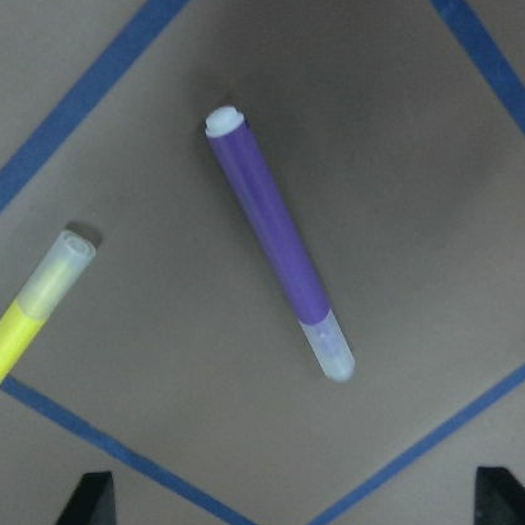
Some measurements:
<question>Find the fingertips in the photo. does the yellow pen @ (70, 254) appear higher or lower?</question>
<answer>higher</answer>
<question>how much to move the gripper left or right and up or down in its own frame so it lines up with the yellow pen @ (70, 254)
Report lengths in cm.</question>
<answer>8.0 to the left, 5.6 up</answer>
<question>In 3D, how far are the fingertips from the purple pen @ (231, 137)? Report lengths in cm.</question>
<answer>11.8</answer>
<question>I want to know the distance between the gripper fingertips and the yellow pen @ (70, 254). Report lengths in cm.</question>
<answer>12.2</answer>
